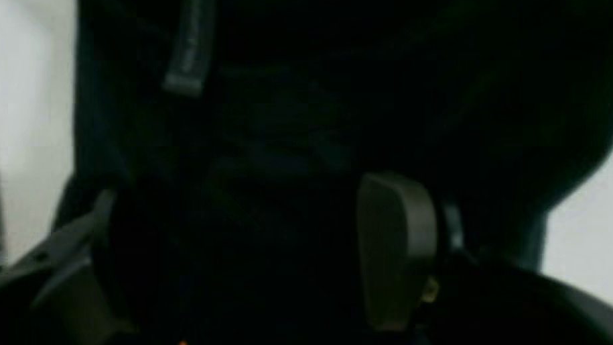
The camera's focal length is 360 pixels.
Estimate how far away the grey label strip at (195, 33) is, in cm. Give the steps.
Physical size ≈ 1.3 cm
Endpoints: (178, 29), (214, 38)
Apparent size = √((214 − 178)² + (38 − 29)²) = 37 px
Distance = focal length × physical size / apparent size = 360 × 1.3 / 37 = 12.6 cm
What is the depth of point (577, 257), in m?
0.132
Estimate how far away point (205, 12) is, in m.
0.129
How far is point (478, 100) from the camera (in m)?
0.122
